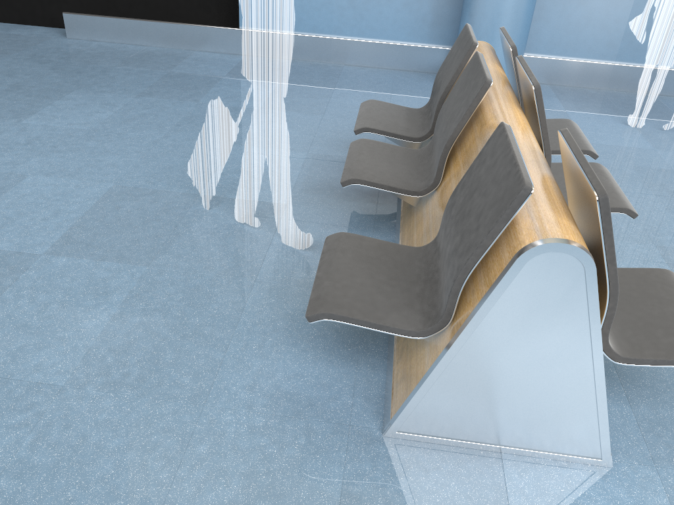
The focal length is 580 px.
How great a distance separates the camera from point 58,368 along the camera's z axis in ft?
6.76

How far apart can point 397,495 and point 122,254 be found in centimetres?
167

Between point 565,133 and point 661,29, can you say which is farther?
point 661,29

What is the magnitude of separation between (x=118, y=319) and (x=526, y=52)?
4.66 m

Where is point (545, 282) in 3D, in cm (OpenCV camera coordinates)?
(54, 8, 152)

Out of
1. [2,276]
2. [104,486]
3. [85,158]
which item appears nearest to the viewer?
[104,486]

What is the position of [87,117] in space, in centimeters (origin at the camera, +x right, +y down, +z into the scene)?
(-175, -95, 410)

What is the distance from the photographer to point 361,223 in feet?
10.1

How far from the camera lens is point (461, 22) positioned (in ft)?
16.3

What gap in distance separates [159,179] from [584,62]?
4160 millimetres

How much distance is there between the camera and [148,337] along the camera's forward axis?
7.30 ft

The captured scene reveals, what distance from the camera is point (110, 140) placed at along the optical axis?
3.79 meters

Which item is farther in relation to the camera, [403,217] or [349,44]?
[349,44]

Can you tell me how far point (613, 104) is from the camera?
518 centimetres

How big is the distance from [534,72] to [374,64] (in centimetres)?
152

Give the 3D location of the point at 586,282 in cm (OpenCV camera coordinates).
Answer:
(64, 8, 150)

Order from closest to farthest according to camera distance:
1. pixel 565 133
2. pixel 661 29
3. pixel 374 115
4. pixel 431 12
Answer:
pixel 565 133
pixel 374 115
pixel 661 29
pixel 431 12

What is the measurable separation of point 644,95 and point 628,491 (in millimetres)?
3703

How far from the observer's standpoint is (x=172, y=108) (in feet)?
14.3

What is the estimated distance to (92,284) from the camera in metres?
2.48

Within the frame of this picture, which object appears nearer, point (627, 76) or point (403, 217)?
point (403, 217)

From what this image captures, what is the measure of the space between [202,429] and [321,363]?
50 centimetres

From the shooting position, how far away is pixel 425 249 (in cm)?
214
